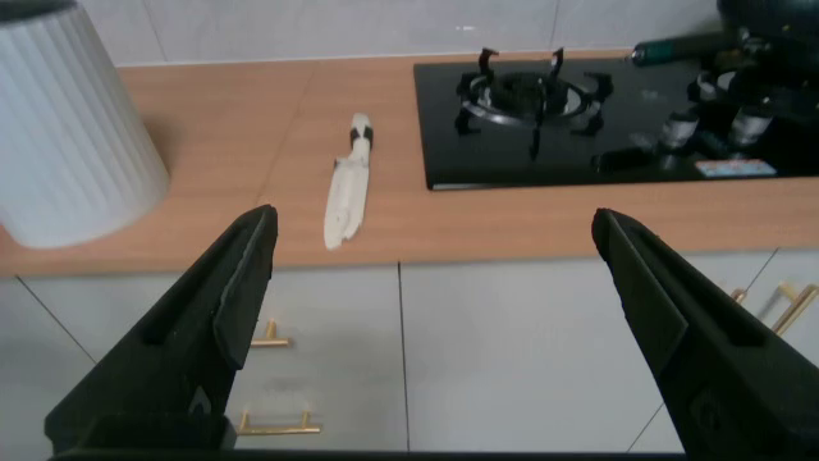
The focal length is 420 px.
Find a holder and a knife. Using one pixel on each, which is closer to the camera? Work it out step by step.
Holder: pixel (71, 128), depth ≈ 36.9 cm
Knife: pixel (348, 195), depth ≈ 44.2 cm
Depths: 36.9 < 44.2
Answer: holder
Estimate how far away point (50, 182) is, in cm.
37.8
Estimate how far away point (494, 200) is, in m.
0.46
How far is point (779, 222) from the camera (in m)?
0.44
